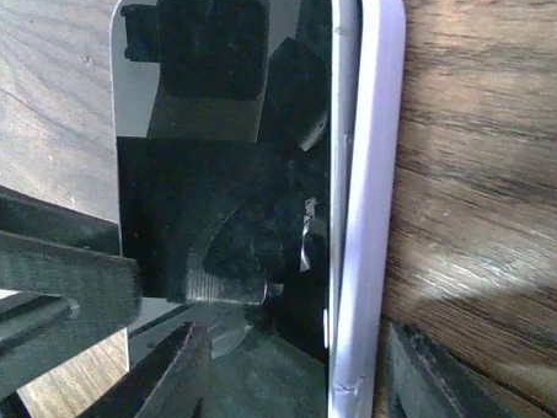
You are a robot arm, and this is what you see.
1. Depth difference? the phone at pixel (226,130) vs. the spot at pixel (172,406).
0.037 m
2. Depth difference? the spot at pixel (130,208) vs. the case at pixel (374,192).
0.044 m
3. Depth difference? the spot at pixel (392,261) vs. the spot at pixel (519,58).
0.022 m
4. How far off is the phone at pixel (226,130) from the spot at pixel (392,261)?
0.046 m
5. Quick one: depth of the spot at pixel (465,98)?
0.083 m
6. Compute the depth of the spot at pixel (392,173) in camera coordinates.
0.091 m
7. From this vantage point, how far off is the spot at pixel (416,373)?
0.074 m
8. How far is it from the spot at pixel (465,98) over to the case at pixel (374,192)?
0.023 m
